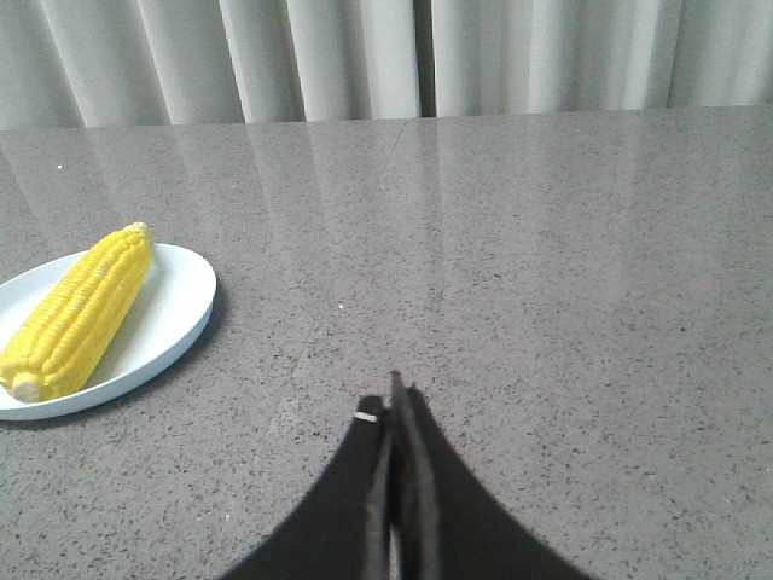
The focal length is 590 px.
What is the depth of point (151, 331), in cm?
41.4
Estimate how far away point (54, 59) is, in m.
0.817
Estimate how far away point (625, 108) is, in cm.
70.9
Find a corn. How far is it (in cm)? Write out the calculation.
Location: (50, 359)
Opposite edges: (53, 290), (112, 336)
Size in pixels = √((112 − 53)² + (336 − 290)²) = 75 px
Physical size ≈ 4.8 cm
Depth = focal length × physical size / size in pixels = 590 × 4.8 / 75 = 37.8 cm
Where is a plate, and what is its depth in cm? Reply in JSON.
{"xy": [167, 317], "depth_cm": 42.7}
